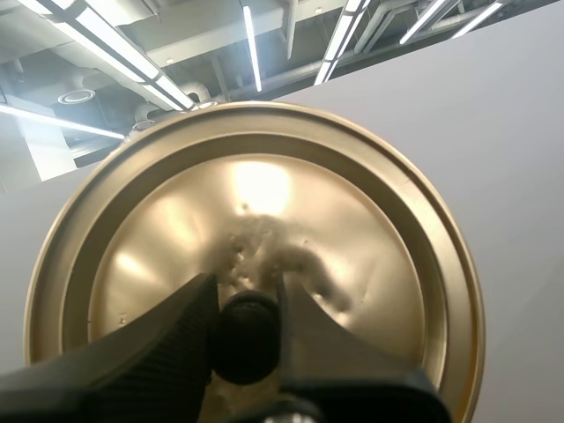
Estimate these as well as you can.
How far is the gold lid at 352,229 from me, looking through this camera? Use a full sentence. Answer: The distance between the lens and the gold lid at 352,229 is 0.5 feet.
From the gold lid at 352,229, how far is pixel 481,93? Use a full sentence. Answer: The estimated distance from pixel 481,93 to the gold lid at 352,229 is 1.6 feet.
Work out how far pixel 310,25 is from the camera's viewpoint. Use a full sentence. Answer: From the viewpoint of this photo, pixel 310,25 is 14.6 feet away.
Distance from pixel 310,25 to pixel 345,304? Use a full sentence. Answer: As the crow flies, pixel 345,304 to pixel 310,25 is 16.3 feet.
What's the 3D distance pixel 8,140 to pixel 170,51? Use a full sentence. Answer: Measured in 3D, the distance from pixel 8,140 to pixel 170,51 is 5.7 feet.
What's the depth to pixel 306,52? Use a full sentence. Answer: Pixel 306,52 is at a depth of 14.9 feet.
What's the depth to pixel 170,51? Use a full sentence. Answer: Pixel 170,51 is at a depth of 11.8 feet.
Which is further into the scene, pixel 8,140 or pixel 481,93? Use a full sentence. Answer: Of pixel 8,140 and pixel 481,93, the more remote from the camera is pixel 8,140.
